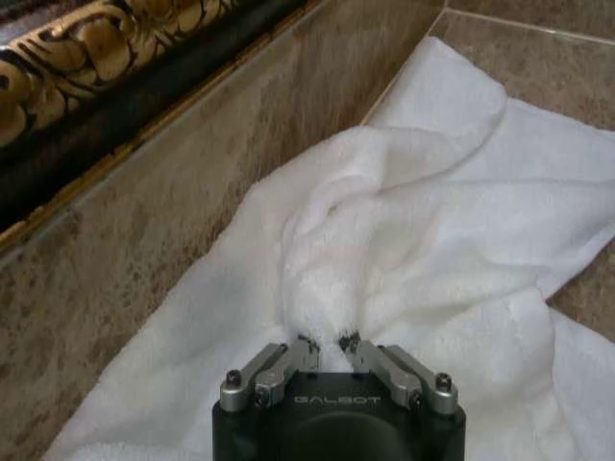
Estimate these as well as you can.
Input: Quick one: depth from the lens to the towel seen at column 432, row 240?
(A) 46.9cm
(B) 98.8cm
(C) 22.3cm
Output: C
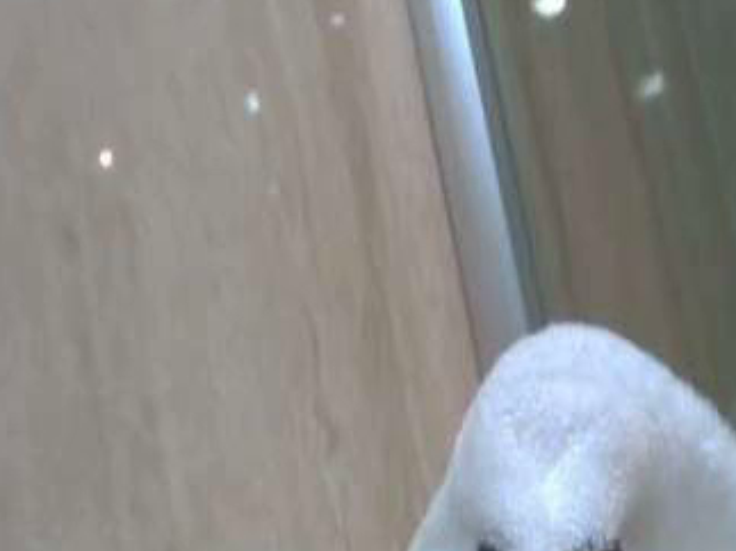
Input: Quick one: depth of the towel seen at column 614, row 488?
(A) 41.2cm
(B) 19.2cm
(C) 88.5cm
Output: B
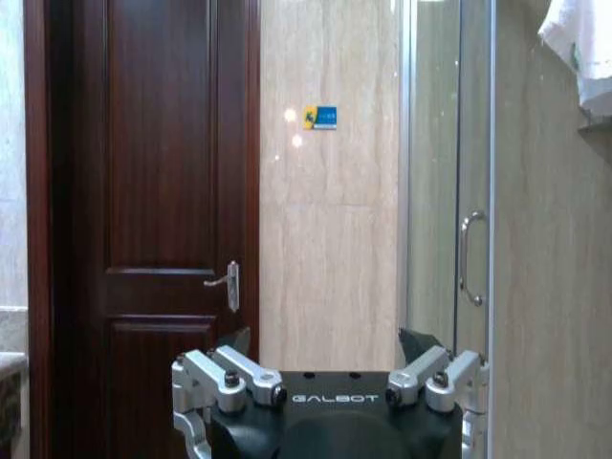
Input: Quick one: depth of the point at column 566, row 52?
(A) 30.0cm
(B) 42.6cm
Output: B
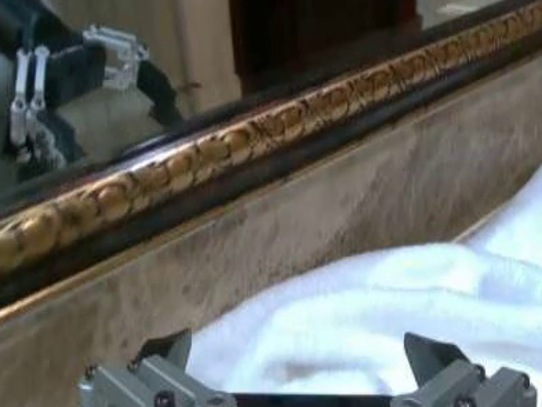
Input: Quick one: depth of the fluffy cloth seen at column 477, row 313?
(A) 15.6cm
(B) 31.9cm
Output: B
